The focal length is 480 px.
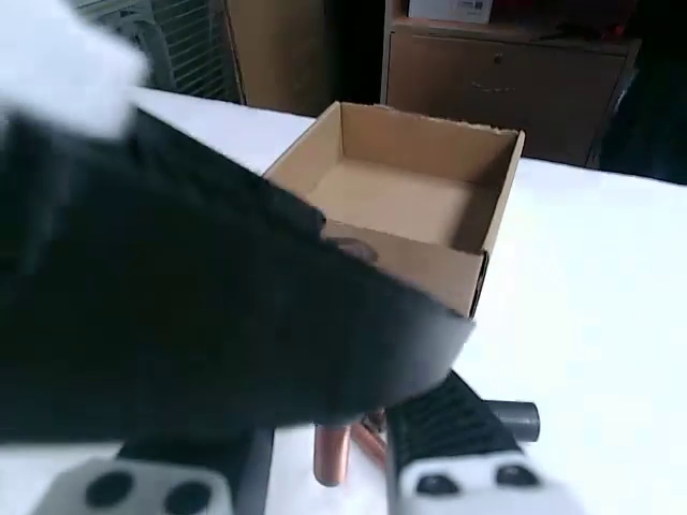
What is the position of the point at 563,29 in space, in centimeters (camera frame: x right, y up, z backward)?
(43.4, 47.3, -100.6)

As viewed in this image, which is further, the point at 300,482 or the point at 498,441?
the point at 300,482

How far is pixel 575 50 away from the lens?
3.156ft

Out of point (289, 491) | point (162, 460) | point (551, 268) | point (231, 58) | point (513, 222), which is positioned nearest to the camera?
point (162, 460)

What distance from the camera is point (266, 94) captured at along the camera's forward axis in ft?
4.07

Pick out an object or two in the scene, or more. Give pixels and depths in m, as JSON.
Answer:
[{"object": "copper shank", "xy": [334, 452], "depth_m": 0.143}]

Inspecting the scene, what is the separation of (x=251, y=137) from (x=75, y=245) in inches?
17.40

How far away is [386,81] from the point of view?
3.714 ft

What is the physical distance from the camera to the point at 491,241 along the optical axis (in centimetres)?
26.4

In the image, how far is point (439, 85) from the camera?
3.614 feet

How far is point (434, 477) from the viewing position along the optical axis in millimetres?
77

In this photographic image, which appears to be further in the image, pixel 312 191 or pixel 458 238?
pixel 312 191

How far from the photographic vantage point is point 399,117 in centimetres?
38.8

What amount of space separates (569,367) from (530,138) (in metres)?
0.95

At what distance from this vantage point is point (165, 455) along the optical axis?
0.08m

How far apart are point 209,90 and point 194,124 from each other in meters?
0.72

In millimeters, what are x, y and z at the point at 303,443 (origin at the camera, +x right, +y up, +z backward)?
(-24, -88, -230)

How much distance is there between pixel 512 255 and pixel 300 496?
21.0 cm
